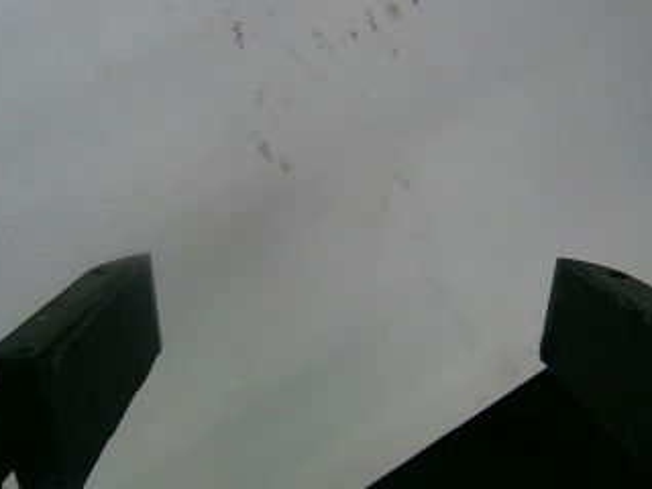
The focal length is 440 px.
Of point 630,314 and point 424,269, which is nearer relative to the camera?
point 630,314

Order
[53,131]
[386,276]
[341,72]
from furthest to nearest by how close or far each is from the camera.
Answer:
[386,276] > [341,72] > [53,131]

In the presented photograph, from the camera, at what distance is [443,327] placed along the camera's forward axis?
0.212 m

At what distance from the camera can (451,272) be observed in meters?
0.207

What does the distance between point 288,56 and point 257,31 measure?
0.014m

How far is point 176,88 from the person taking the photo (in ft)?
0.540

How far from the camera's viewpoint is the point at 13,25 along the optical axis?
148mm

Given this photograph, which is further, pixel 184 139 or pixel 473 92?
pixel 473 92

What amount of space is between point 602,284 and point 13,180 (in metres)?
0.184

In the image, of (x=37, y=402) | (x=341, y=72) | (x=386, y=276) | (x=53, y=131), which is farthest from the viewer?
(x=386, y=276)

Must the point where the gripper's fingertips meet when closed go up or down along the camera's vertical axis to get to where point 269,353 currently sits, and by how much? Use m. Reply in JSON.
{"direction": "down", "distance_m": 0.040}

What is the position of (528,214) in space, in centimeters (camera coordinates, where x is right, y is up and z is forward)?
(9.4, 1.4, 21.1)

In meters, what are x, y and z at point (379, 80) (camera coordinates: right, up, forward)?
(0.022, 0.067, 0.182)

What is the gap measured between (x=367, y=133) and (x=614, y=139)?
0.121 m

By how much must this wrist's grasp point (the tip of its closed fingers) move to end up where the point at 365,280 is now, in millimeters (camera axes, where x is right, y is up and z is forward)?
(14, -8, 84)

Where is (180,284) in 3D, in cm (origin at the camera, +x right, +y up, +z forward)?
(-6.0, -1.6, 17.9)

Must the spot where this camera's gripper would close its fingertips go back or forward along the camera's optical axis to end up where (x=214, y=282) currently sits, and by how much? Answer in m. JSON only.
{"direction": "forward", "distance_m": 0.068}

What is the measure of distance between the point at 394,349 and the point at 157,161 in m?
0.132

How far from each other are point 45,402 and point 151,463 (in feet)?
0.514

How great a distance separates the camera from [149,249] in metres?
0.173

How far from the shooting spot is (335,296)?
0.642 ft

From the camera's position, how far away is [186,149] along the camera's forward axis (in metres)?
0.170

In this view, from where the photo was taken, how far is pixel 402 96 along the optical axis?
0.610 feet

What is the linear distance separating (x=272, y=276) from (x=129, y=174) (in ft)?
0.228

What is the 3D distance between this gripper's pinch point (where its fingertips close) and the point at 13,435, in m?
0.075

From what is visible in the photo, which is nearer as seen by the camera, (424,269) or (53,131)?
(53,131)

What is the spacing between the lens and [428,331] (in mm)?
210
